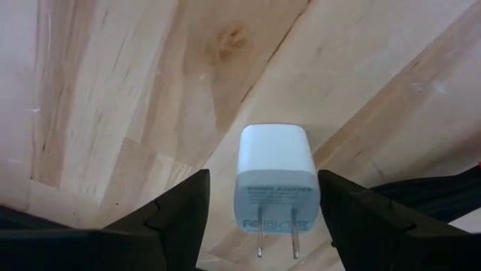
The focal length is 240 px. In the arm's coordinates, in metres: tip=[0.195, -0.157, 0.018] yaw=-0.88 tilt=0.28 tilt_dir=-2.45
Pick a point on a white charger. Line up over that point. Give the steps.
White charger: pixel (273, 181)
Where the gripper would land: (265, 180)
Offset right in the picture: about 0.002 m
Offset up in the picture: about 0.017 m
Picture right, in the arm's axes = (cos(yaw), sin(yaw)) = (cos(-0.88), sin(-0.88)) = (0.637, -0.771)
Picture up, in the arm's axes = (-sin(yaw), cos(yaw)) = (0.771, 0.637)
Move = offset right * picture right + offset up * picture up = 0.002 * (0.637, -0.771) + 0.017 * (0.771, 0.637) = (0.014, 0.009) m
New position = tip + move = (0.195, -0.157) + (0.014, 0.009) = (0.209, -0.148) m
Distance to move = sqrt(0.014^2 + 0.009^2) = 0.017 m
Lined up to begin with (within 0.02 m)? 0.017 < 0.02, so yes
